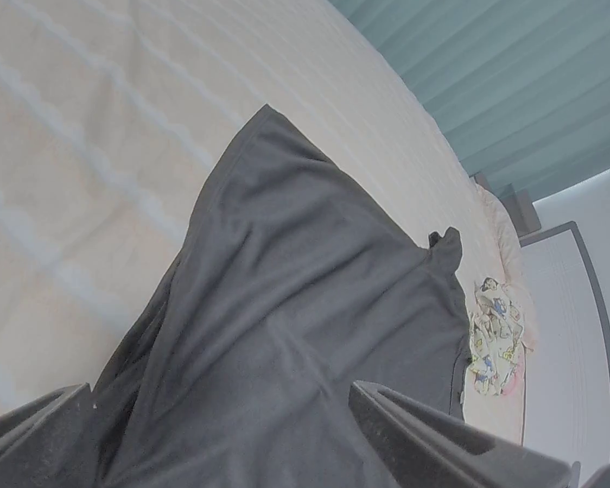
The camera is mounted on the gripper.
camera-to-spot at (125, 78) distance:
20.0 cm
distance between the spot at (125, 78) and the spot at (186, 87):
6.6 cm
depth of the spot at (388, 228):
42.9 cm
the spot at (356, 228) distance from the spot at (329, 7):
104.7 cm
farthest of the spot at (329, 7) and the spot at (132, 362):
the spot at (329, 7)
